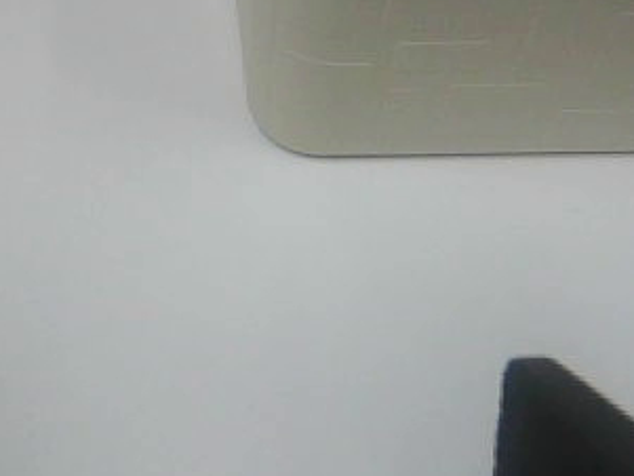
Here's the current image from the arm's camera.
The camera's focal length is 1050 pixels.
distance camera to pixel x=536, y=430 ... 0.112 m
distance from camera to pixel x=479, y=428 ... 0.402 m
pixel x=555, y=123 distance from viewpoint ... 0.459 m
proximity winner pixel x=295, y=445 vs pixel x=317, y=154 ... pixel x=295, y=445
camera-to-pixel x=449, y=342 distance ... 0.422 m
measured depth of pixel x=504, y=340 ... 0.425 m
